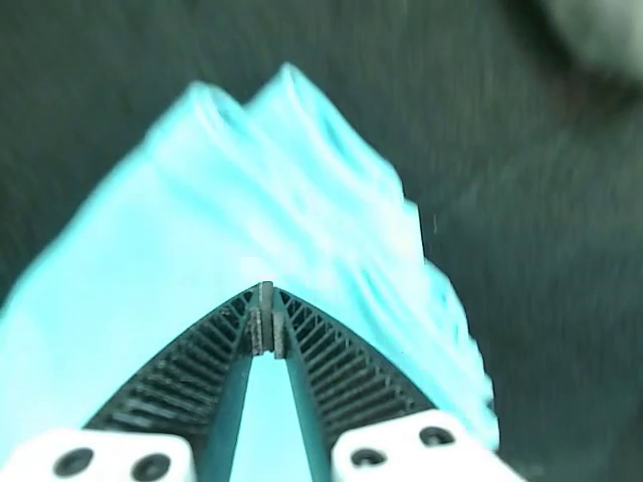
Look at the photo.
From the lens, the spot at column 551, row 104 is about 13.9 cm away.
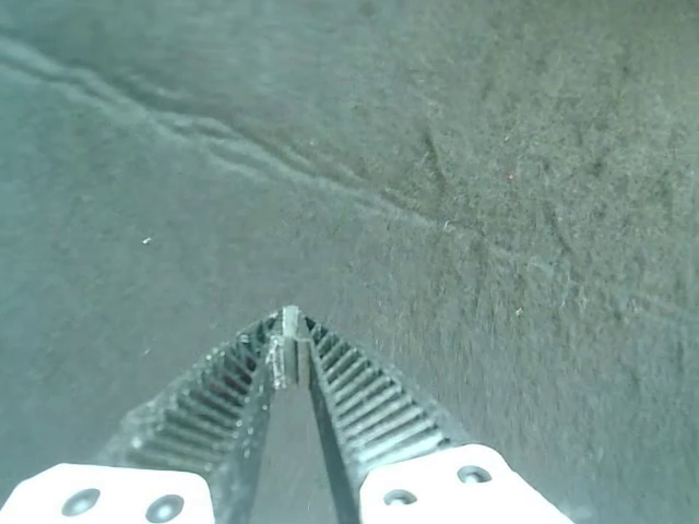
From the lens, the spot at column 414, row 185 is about 19.5 cm away.
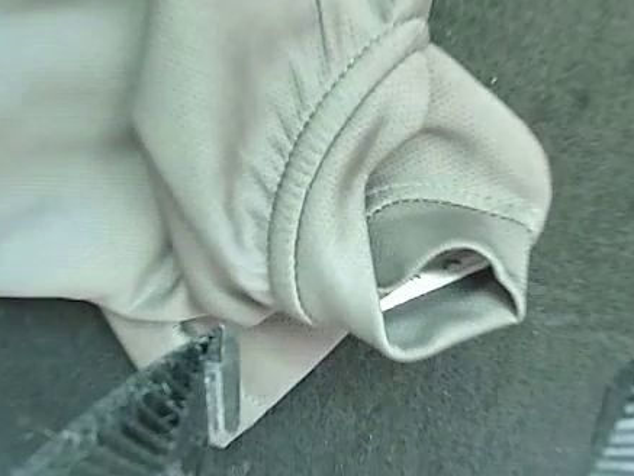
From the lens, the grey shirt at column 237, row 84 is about 14.9 cm away.
